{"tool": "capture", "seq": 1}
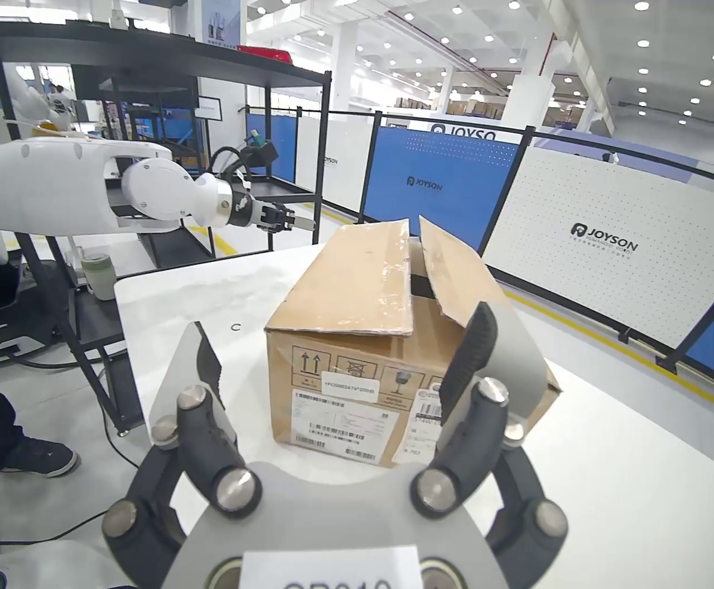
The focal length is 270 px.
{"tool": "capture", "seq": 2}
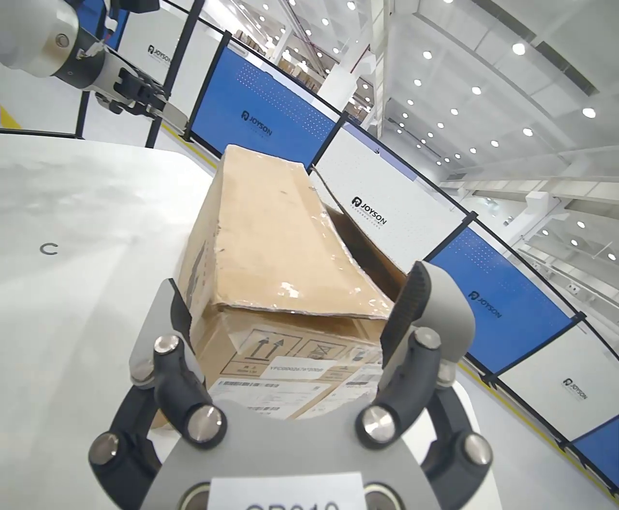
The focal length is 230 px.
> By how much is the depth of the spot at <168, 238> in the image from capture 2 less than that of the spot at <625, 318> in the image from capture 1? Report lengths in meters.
1.44 m
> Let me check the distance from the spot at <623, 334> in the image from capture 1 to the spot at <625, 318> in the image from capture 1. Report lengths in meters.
About 0.12 m
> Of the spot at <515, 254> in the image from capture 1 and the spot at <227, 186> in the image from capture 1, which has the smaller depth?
The spot at <227, 186> in the image from capture 1
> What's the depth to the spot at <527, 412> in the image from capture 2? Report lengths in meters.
About 2.38 m
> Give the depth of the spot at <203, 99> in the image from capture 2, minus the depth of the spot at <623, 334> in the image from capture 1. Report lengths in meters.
0.70 m
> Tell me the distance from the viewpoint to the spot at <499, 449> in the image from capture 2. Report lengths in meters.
About 1.58 m
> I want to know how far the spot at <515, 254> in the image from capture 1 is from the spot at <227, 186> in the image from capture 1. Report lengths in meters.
About 2.43 m
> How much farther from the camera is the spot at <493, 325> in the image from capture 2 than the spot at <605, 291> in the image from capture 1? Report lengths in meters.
0.45 m
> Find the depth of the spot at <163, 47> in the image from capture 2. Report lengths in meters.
About 2.36 m
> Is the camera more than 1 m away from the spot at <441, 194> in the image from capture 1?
Yes
